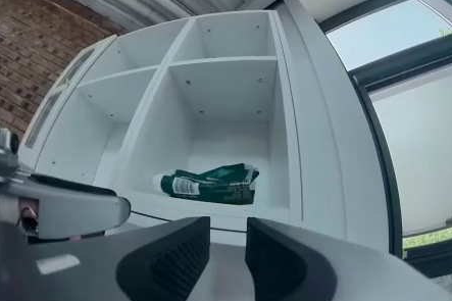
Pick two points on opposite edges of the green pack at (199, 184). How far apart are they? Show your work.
Physical size ≈ 14.5 cm
Edges: (159, 184), (254, 184)
Size in pixels = 254 - 159 = 95 px
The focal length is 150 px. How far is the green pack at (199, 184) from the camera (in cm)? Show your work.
Depth = focal length · physical size / size in pixels = 150 · 14.5 / 95 = 22.9 cm
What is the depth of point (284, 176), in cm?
22.3
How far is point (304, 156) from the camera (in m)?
0.199
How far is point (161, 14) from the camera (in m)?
0.972
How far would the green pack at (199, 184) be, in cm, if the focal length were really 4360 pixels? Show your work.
Depth = focal length · physical size / size in pixels = 4360 · 14.5 / 95 = 665.5 cm
